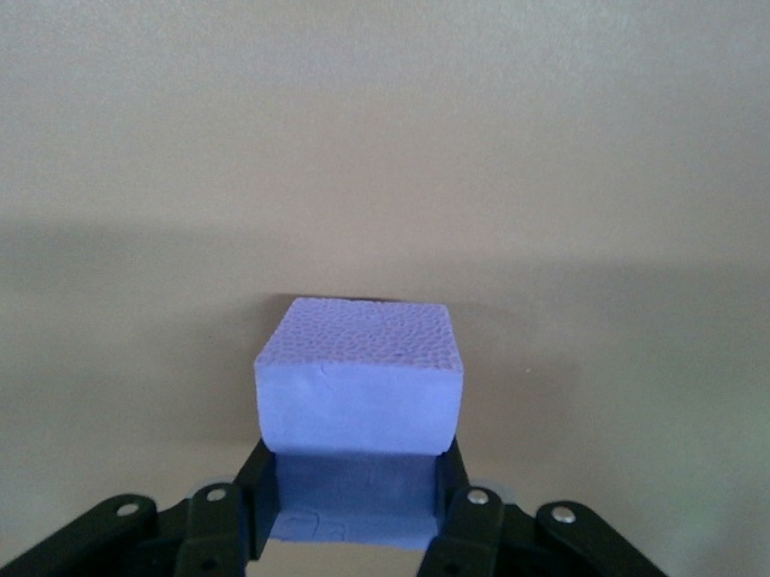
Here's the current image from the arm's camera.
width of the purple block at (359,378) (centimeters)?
5.8cm
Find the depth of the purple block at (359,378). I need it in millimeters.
132mm
